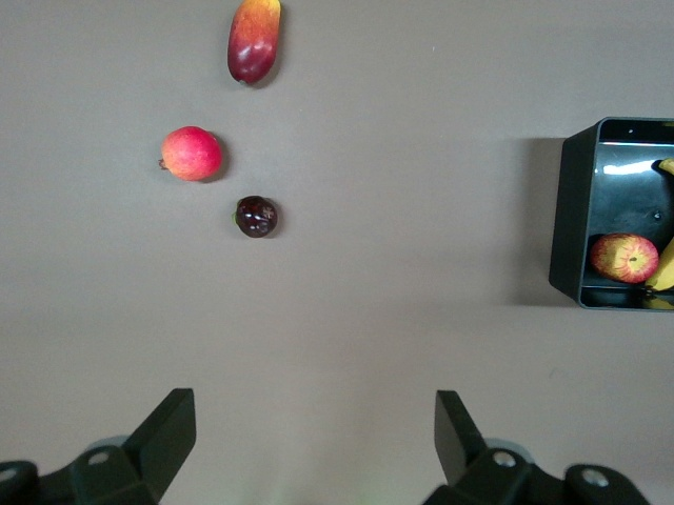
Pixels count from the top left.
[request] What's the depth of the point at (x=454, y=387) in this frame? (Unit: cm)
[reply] 64.9 cm.
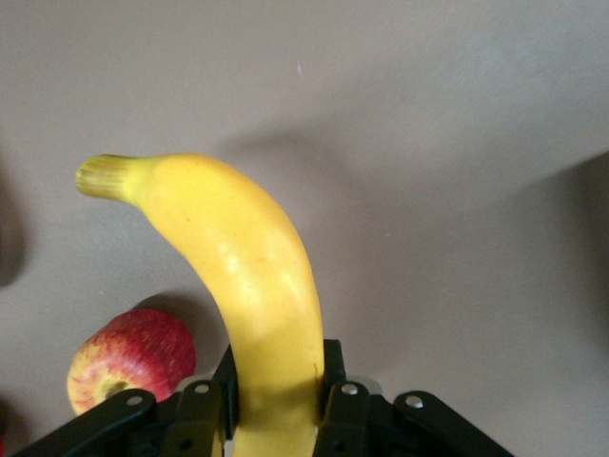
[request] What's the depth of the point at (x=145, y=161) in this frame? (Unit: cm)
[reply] 13.6 cm.
